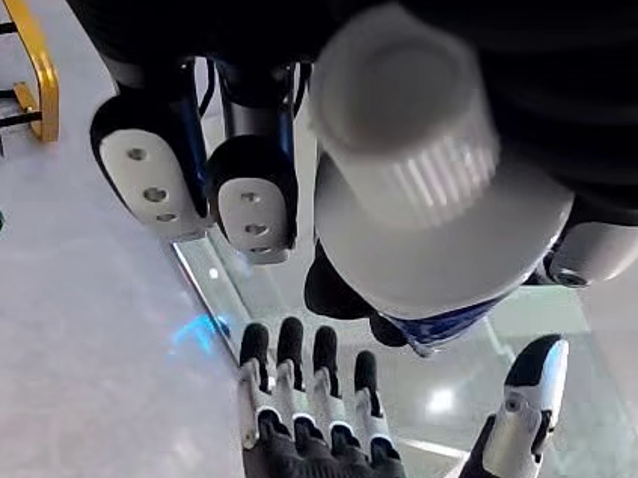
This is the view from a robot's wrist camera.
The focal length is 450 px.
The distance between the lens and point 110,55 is 8 centimetres.
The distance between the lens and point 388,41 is 6 centimetres.
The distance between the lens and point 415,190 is 7 centimetres.
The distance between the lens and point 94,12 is 8 centimetres.
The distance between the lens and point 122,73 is 9 centimetres.
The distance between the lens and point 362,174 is 7 centimetres.
